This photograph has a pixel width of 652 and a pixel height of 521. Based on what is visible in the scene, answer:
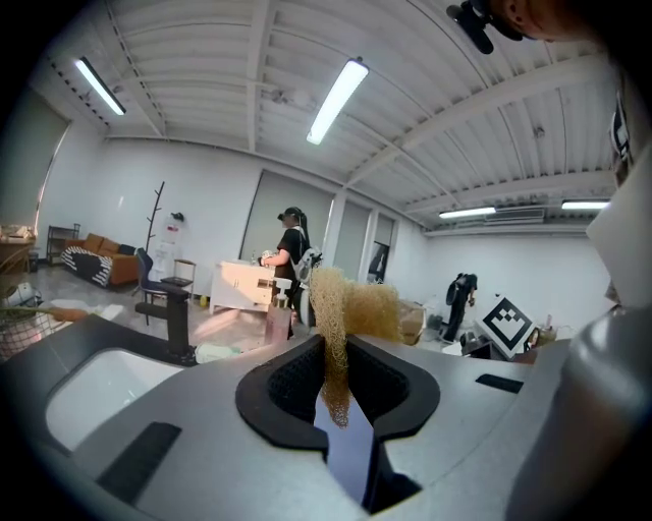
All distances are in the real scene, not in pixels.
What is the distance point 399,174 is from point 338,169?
1.172 metres

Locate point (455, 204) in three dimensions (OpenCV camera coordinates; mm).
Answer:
(2571, -1155, 2583)

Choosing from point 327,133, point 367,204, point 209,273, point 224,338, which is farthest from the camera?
point 367,204

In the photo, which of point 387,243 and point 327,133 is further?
point 387,243

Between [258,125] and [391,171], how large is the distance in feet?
7.644

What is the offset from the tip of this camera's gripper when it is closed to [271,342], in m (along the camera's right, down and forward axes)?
(-0.157, 0.153, 0.233)

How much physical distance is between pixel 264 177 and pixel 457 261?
5.013 m

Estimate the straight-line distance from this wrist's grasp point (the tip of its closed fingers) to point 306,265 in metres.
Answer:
1.341

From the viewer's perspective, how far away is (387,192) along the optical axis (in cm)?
326.7

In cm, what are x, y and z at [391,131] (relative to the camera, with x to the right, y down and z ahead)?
(79.8, -170.1, 162.1)

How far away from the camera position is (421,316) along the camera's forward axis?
218.1 cm

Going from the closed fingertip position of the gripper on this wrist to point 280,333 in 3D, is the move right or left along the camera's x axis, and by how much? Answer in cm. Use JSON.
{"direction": "left", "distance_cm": 13.2}

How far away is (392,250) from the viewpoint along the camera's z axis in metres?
3.835

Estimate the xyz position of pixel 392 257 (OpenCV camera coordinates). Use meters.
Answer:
(1.566, -0.044, 3.792)

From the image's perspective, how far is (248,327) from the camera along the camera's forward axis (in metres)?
1.813

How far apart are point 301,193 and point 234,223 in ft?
4.546

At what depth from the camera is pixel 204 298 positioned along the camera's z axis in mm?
1950

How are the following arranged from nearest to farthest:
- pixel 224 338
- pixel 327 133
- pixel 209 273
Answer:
pixel 224 338
pixel 327 133
pixel 209 273

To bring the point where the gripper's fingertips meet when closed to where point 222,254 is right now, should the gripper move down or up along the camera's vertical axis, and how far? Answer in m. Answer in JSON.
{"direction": "up", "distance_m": 0.134}

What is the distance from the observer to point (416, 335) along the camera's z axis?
7.115ft

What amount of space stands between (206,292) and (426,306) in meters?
4.939

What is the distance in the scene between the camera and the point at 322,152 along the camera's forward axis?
2336 millimetres

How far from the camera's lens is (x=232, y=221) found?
234.7cm

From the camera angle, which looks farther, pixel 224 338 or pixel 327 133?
pixel 327 133

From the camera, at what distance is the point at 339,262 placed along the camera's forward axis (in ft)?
10.896

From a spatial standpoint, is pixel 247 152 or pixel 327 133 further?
pixel 247 152

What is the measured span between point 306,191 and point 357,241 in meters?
1.567
